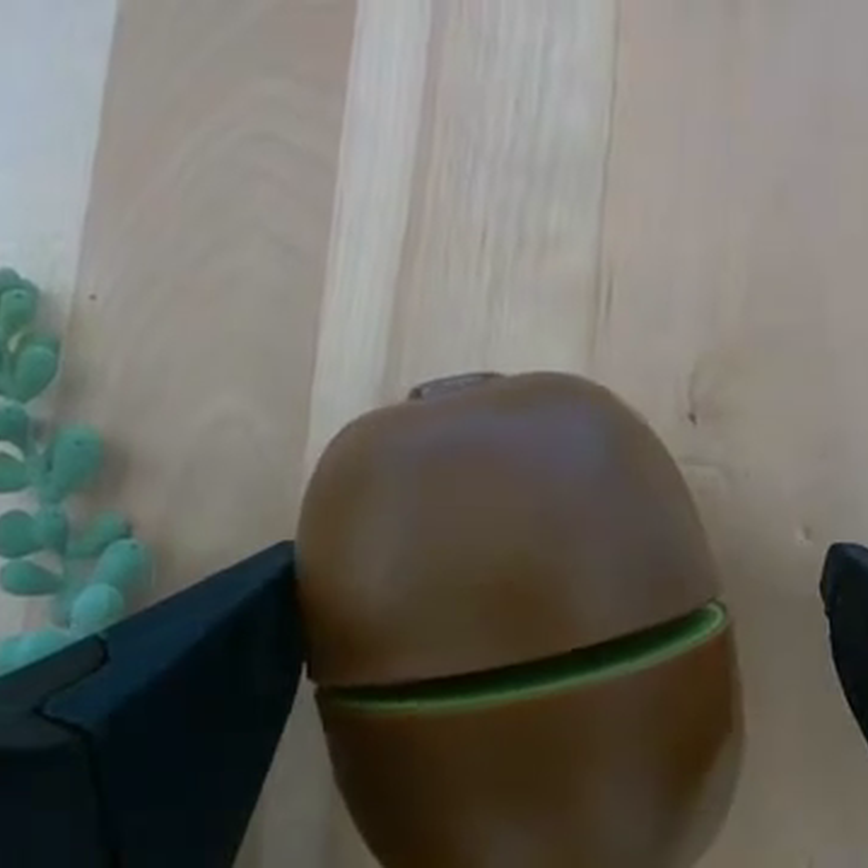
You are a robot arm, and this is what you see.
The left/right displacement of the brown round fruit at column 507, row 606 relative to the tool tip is one centimetre left.
